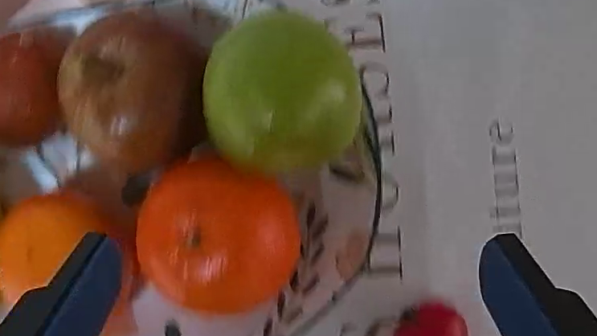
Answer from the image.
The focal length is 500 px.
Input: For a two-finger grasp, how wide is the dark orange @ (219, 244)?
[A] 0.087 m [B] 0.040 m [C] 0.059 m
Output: C
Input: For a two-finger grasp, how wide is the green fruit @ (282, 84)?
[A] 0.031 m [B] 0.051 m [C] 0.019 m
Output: B
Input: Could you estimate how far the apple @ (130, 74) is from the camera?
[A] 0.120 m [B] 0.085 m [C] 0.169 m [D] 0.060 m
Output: C
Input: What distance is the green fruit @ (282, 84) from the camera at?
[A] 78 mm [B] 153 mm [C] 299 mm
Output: B
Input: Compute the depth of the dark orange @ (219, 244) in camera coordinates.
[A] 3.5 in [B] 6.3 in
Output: B
